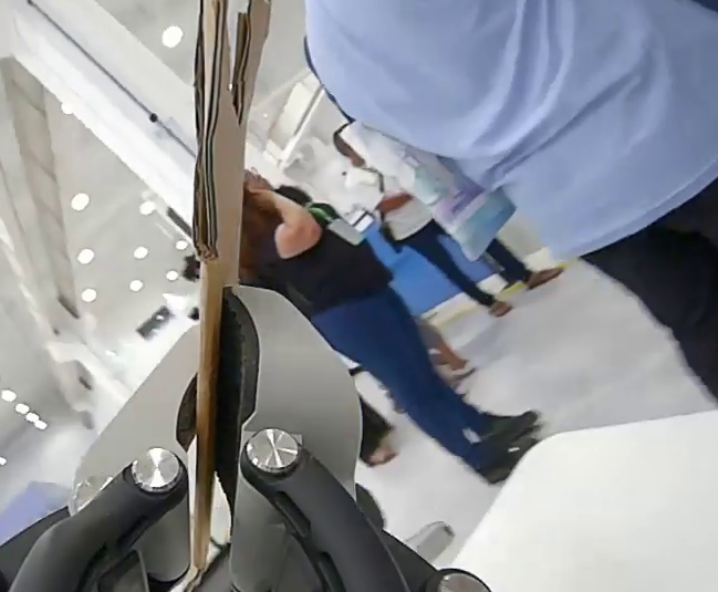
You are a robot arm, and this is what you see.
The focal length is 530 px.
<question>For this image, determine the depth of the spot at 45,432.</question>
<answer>5.857 m.</answer>
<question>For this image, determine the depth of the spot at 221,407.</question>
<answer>0.111 m.</answer>
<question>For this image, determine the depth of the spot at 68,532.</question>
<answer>0.065 m.</answer>
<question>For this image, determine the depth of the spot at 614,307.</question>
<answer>2.689 m.</answer>
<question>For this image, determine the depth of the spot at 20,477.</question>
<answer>5.604 m.</answer>
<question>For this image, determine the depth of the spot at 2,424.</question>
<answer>5.613 m.</answer>
